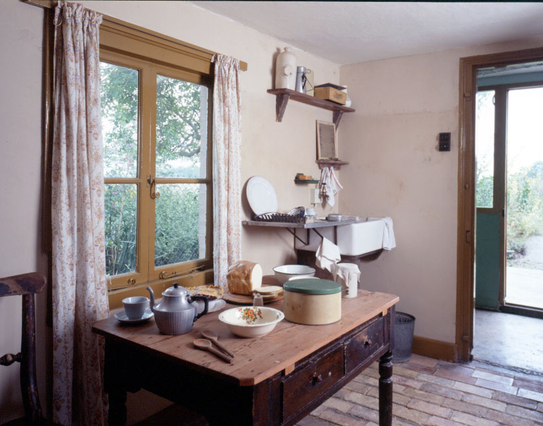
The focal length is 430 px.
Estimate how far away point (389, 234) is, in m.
3.76
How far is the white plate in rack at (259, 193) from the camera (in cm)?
321.9
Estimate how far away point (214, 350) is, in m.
1.45
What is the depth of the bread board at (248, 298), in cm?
206.6
